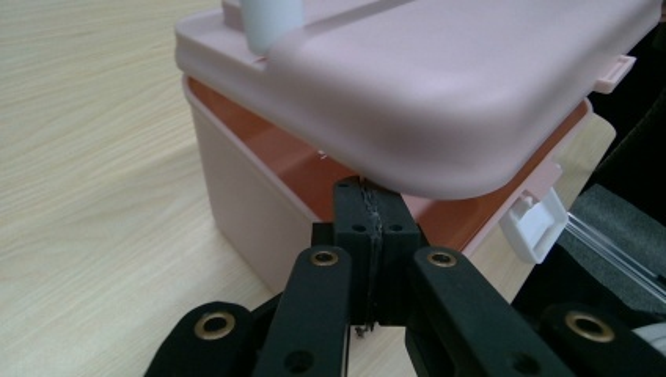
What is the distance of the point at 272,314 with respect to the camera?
69 millimetres

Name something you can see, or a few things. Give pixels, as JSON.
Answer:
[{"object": "white latch", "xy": [539, 225]}]

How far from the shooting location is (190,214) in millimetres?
262

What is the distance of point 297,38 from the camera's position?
4.22 inches

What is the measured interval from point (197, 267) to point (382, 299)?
0.629 ft

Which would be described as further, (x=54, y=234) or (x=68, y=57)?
(x=68, y=57)

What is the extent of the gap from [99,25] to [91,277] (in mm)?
310

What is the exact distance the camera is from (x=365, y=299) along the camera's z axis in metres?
0.082

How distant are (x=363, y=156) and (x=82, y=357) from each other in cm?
21.4

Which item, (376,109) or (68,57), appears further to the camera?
(68,57)

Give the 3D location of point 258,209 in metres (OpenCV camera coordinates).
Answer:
(-0.037, 0.010, 0.169)

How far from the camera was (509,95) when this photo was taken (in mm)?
88

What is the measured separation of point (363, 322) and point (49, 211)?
265 millimetres

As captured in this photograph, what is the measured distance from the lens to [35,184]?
0.253 meters

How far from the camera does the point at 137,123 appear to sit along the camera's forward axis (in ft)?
1.005

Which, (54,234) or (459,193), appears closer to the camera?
(459,193)

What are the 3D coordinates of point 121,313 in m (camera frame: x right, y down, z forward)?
(-0.132, 0.078, 0.212)

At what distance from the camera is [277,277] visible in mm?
207
